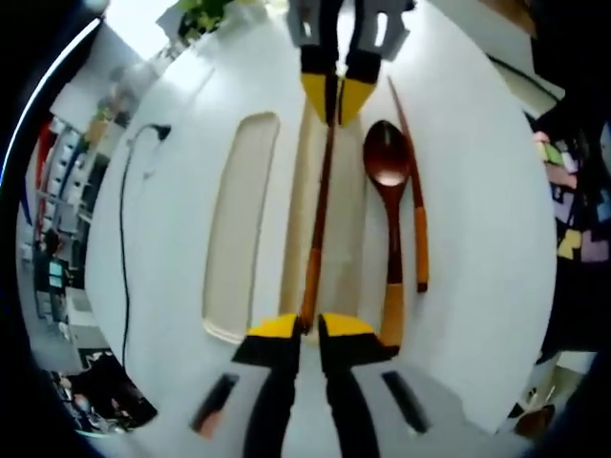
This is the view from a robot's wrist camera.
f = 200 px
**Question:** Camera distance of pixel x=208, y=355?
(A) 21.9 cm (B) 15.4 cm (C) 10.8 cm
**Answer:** (B)

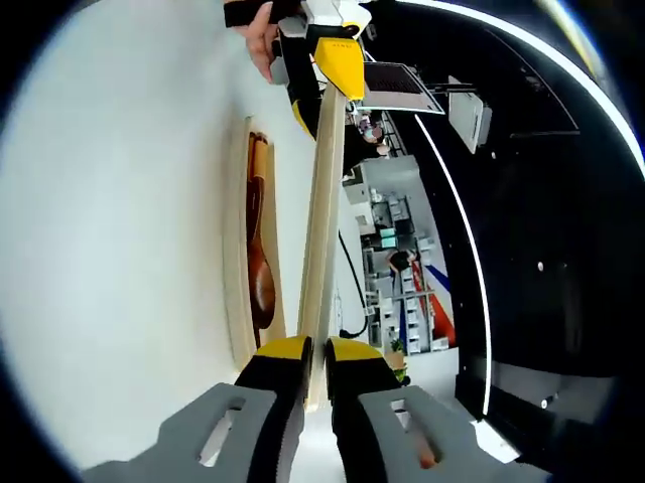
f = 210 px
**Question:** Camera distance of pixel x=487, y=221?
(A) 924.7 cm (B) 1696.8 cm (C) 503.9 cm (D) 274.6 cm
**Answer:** (D)

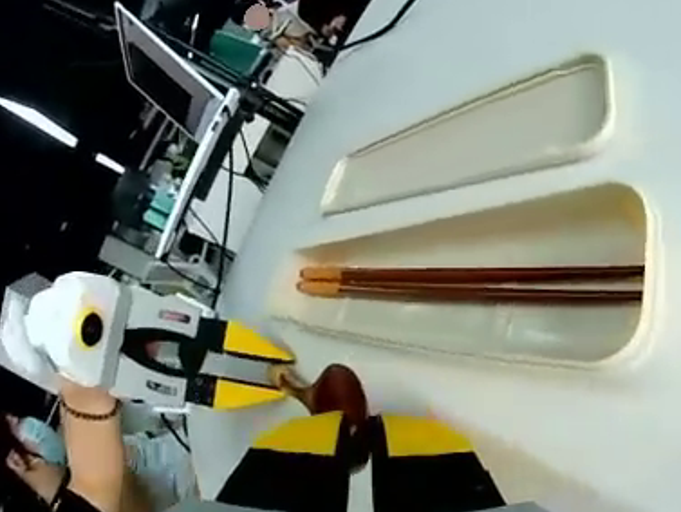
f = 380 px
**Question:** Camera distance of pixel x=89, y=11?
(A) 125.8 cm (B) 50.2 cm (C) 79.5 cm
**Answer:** (B)

